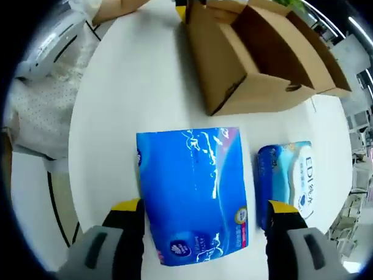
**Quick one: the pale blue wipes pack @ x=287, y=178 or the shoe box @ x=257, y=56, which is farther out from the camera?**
That's the shoe box.

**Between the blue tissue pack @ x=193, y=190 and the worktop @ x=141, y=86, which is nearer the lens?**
The blue tissue pack is nearer.

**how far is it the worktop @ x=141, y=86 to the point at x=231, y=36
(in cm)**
~24.6 cm

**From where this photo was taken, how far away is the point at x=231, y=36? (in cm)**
The camera is 22.1 cm from the point at x=231, y=36.

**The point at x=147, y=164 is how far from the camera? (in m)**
That's 0.109 m.

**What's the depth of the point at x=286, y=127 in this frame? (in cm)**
19.3 cm from the camera.

